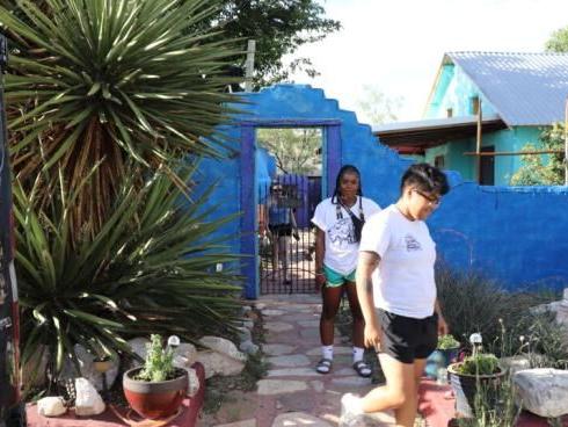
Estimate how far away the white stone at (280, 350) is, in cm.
596.5
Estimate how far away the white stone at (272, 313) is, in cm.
747.7
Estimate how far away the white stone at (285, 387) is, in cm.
488.5
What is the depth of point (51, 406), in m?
3.748
